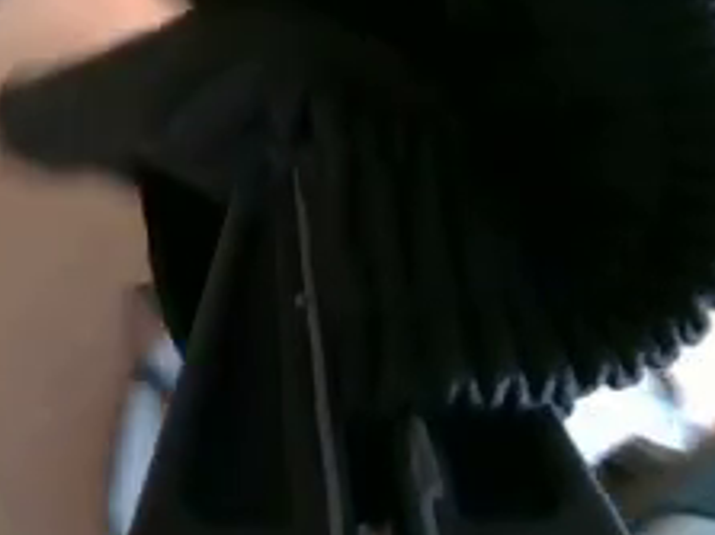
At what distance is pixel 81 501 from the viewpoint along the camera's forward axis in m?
1.19

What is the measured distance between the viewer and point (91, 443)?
1193 millimetres

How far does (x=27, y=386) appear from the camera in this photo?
3.886 ft

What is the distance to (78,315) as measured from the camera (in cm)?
119.8

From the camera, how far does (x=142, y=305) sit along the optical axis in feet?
3.92

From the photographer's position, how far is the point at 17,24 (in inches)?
47.06
